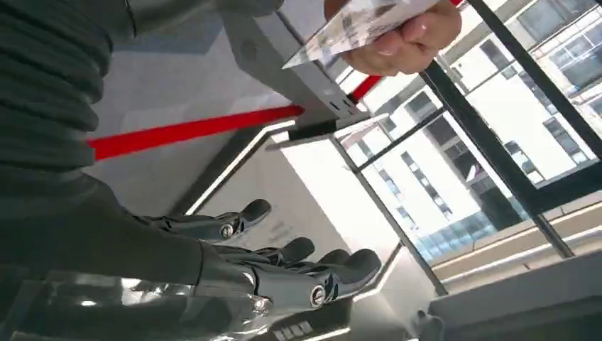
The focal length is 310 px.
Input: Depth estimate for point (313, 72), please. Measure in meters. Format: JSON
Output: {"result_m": 1.33}
